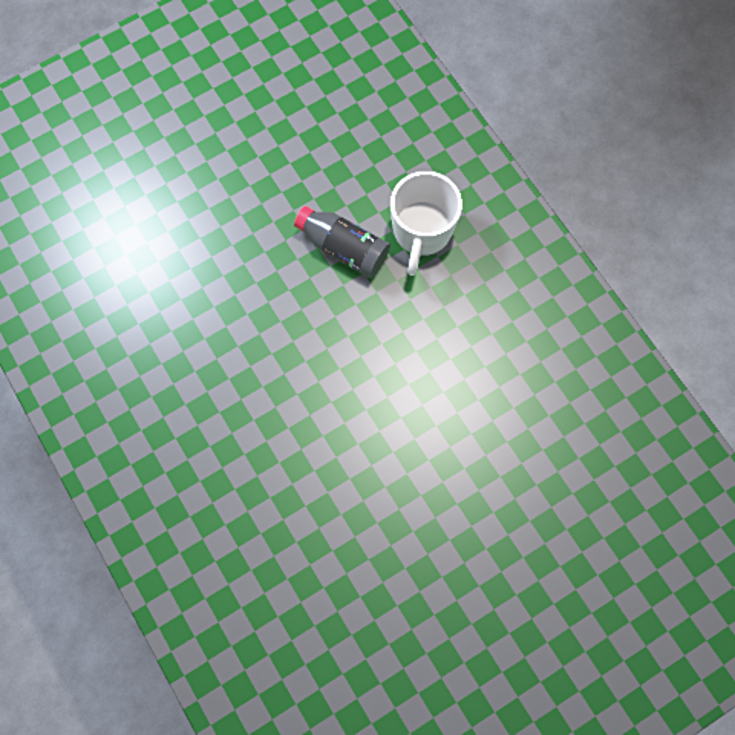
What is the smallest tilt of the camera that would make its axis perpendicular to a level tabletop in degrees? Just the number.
17
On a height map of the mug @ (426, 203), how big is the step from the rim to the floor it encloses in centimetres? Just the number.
6.5
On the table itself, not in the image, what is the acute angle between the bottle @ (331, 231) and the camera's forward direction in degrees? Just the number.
59
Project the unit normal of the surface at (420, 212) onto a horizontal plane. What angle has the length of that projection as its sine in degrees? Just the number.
1
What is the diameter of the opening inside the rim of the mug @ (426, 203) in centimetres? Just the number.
7.8
